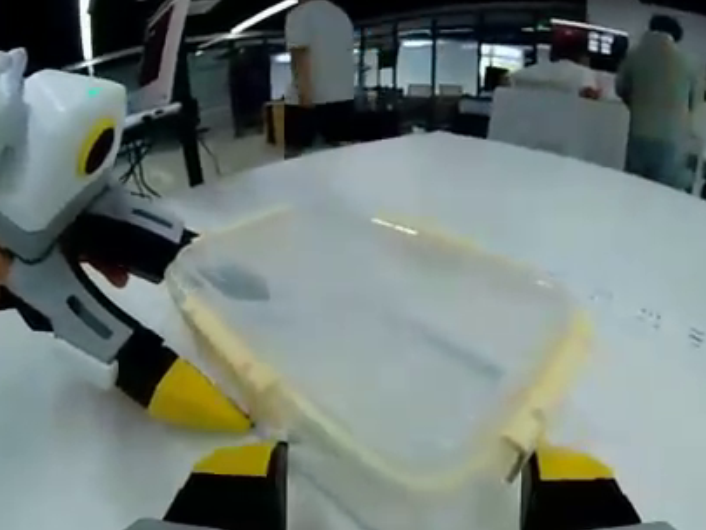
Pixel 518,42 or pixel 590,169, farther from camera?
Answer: Pixel 518,42, by depth.
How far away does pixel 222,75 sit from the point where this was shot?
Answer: It's about 5166 millimetres away.
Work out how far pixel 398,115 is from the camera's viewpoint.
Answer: Approximately 4633 millimetres.
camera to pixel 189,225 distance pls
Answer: 426 millimetres from the camera.
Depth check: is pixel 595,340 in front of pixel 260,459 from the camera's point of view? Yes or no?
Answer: no
